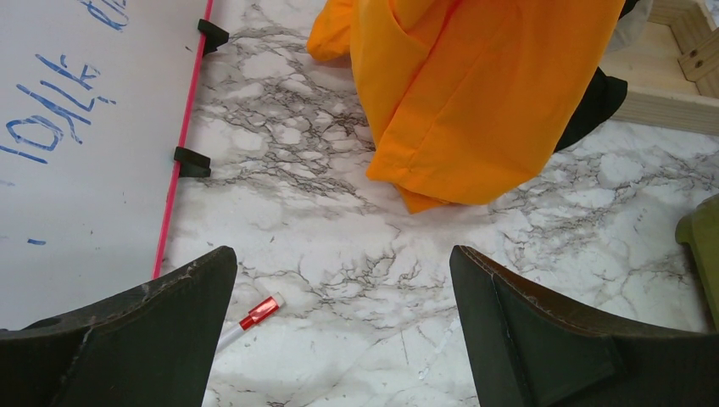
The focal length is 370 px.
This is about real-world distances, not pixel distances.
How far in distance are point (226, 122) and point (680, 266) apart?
0.55 metres

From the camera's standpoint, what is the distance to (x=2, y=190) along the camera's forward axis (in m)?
0.22

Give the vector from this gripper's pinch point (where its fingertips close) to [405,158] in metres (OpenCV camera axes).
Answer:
(0.043, -0.060, 0.158)

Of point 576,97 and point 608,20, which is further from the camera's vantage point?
point 576,97

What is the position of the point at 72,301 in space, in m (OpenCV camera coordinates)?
(-0.194, 0.062, 0.242)

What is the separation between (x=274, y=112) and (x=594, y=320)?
0.38 metres

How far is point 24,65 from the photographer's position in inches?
9.32

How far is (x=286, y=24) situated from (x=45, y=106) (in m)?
0.29

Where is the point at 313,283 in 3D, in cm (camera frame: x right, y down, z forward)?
(-4.6, 7.0, 33.9)

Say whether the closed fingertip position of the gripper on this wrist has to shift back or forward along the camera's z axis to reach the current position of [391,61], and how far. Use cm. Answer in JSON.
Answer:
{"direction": "forward", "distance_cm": 9.7}

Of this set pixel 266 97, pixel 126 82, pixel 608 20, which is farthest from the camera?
pixel 266 97

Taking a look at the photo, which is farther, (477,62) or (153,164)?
(153,164)

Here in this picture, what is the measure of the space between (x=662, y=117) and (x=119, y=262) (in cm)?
66.7

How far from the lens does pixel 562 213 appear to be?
0.43 metres

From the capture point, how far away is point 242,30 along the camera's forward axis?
438 mm

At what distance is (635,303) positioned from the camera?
1.319 feet

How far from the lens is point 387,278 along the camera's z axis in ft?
1.17

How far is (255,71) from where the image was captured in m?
0.42

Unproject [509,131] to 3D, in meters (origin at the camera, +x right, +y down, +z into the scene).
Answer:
(0.114, -0.059, 0.282)

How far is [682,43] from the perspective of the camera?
1.967 feet

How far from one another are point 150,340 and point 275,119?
1.116ft

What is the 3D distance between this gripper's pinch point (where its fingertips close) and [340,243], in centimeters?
21.1

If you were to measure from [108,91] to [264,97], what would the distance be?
0.16 m

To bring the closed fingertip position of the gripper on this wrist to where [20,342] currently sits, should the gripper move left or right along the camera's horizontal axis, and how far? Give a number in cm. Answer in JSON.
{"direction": "left", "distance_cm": 4.4}

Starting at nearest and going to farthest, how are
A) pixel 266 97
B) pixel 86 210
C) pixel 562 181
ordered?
pixel 86 210
pixel 266 97
pixel 562 181

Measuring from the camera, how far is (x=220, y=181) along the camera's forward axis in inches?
14.13
